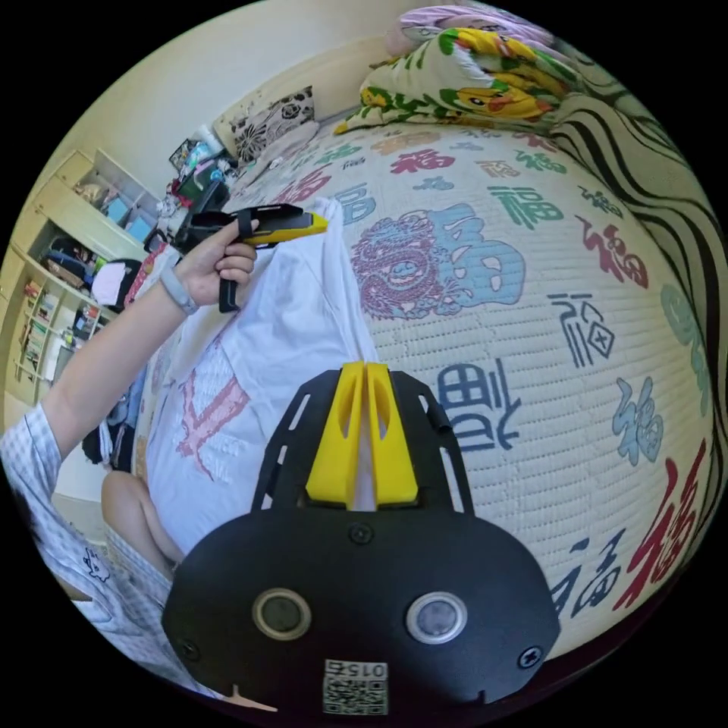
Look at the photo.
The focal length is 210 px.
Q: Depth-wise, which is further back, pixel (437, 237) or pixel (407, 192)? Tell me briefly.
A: Pixel (407, 192) lies farther out.
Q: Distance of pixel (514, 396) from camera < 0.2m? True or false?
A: true
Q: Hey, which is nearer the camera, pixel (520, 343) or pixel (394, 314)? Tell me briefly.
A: Pixel (520, 343) is the nearer one.
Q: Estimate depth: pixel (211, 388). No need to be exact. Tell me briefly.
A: Estimated at 0.25m.
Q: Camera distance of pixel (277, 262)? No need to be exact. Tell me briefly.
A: Pixel (277, 262) sits about 0.27m away.
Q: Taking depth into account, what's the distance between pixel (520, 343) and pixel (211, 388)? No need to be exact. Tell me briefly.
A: Close to 0.35m.
